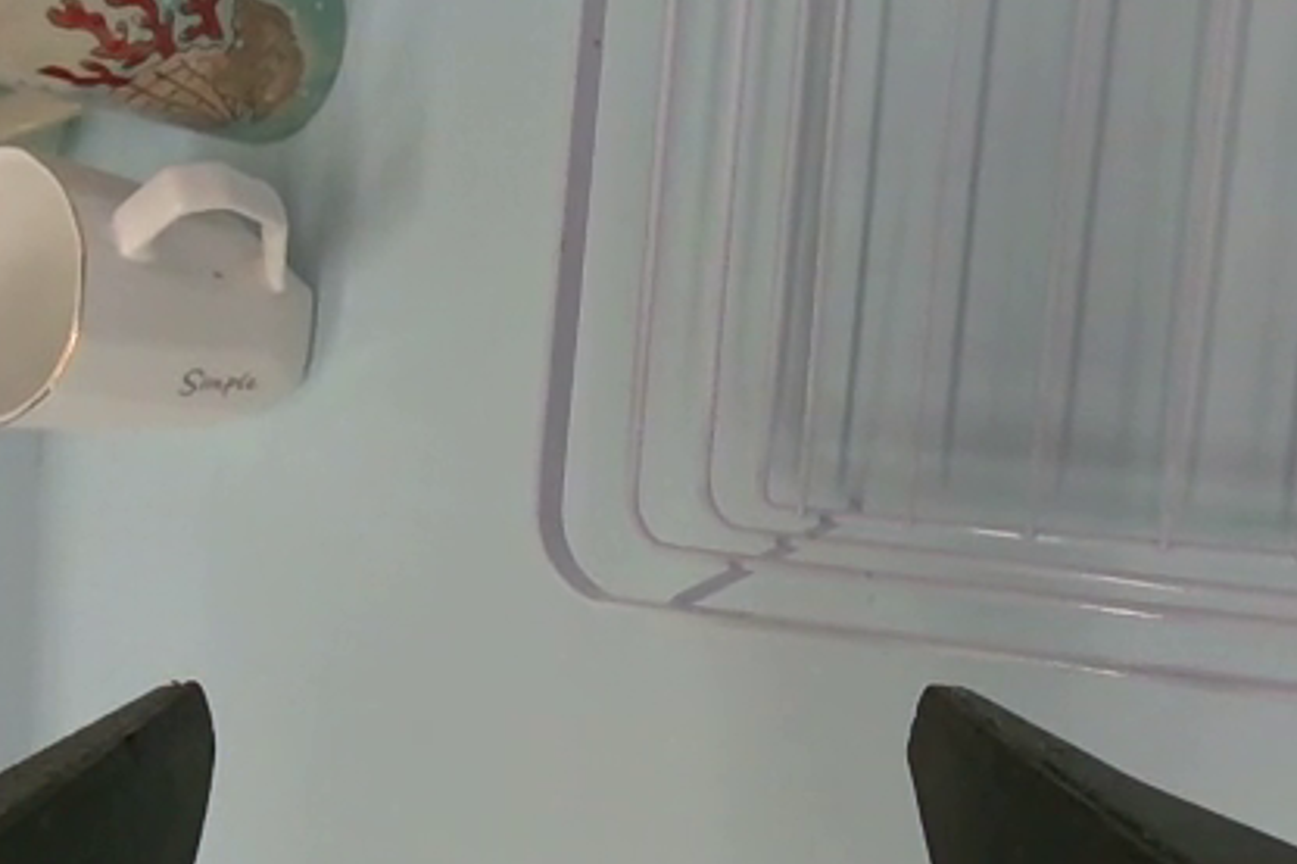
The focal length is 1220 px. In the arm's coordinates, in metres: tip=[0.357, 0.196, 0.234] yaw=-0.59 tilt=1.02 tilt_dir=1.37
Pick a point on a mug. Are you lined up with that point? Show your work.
Mug: at (88, 300)
Going straight down, the gripper lands at: (985, 641)
Error right in the picture ≈ -0.220 m
Error up in the picture ≈ 0.098 m
Picture right, in the arm's axes = (cos(yaw), sin(yaw)) = (cos(-0.59), sin(-0.59)) = (0.831, -0.556)
Picture up, in the arm's axes = (-sin(yaw), cos(yaw)) = (0.556, 0.831)
Move = error right * picture right + error up * picture up = -0.220 * (0.831, -0.556) + 0.098 * (0.556, 0.831) = (-0.128, 0.204) m
New position = tip + move = (0.357, 0.196) + (-0.128, 0.204) = (0.229, 0.400) m
Distance to move = sqrt((-0.128)^2 + 0.204^2) = 0.241 m
Lined up (within 0.02 m)? 0.241 >= 0.02, so no
